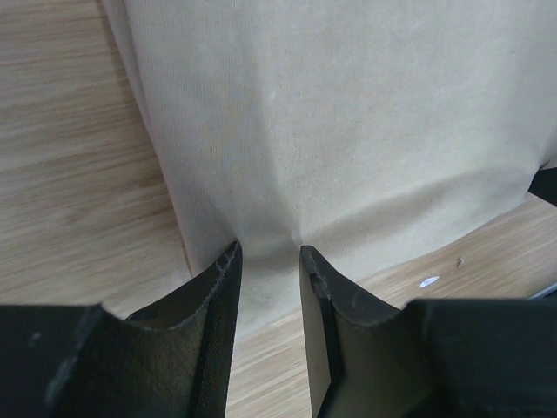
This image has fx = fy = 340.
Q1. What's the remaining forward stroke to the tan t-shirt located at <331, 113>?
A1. about 3.9 cm

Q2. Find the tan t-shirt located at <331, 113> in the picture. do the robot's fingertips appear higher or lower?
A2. lower

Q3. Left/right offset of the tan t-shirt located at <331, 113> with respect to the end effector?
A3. 2.5 cm to the right

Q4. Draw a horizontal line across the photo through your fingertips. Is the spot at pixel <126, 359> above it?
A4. no

